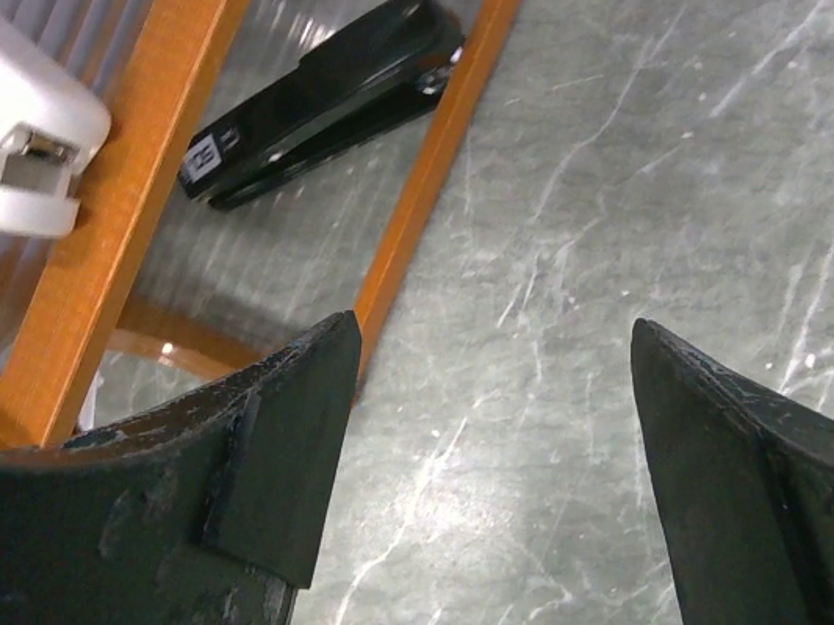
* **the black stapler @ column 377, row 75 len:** 5.7 in
